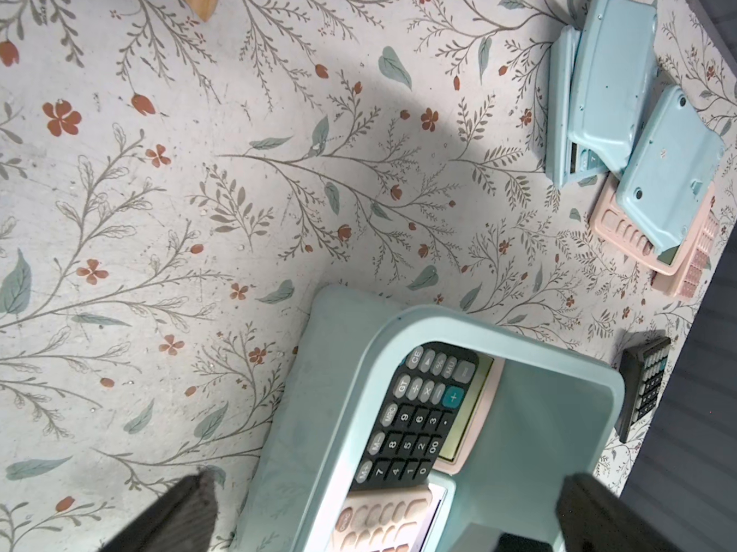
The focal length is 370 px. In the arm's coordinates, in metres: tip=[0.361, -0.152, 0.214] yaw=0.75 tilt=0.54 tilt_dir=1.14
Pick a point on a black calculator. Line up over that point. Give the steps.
Black calculator: pixel (416, 418)
Spot straight below the gripper: (246, 291)
Offset right in the image ≈ 0.102 m
Offset up in the image ≈ -0.091 m
Image right, in the arm's axes = (cos(yaw), sin(yaw)) = (cos(0.75), sin(0.75)) = (0.732, 0.682)
Image up, in the arm's axes = (-sin(yaw), cos(yaw)) = (-0.682, 0.732)
Move = offset right * image right + offset up * image up = 0.102 * (0.732, 0.682) + (-0.091) * (-0.682, 0.732) = (0.137, 0.003) m
Goal = tip + move = (0.361, -0.152) + (0.137, 0.003) = (0.498, -0.149) m
Distance to move = sqrt(0.137^2 + 0.003^2) = 0.137 m
Already lined up (within 0.02 m)? 0.137 >= 0.02, so no
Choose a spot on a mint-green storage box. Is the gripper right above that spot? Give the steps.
Mint-green storage box: pixel (538, 349)
Spot straight below the gripper: (246, 291)
Offset right in the image ≈ 0.126 m
Offset up in the image ≈ -0.012 m
Image right, in the arm's axes = (cos(yaw), sin(yaw)) = (cos(0.75), sin(0.75)) = (0.732, 0.682)
Image up, in the arm's axes = (-sin(yaw), cos(yaw)) = (-0.682, 0.732)
Move = offset right * image right + offset up * image up = 0.126 * (0.732, 0.682) + (-0.012) * (-0.682, 0.732) = (0.100, 0.077) m
Goal = tip + move = (0.361, -0.152) + (0.100, 0.077) = (0.461, -0.075) m
Distance to move = sqrt(0.100^2 + 0.077^2) = 0.126 m
Lined up (within 0.02 m)? 0.126 >= 0.02, so no
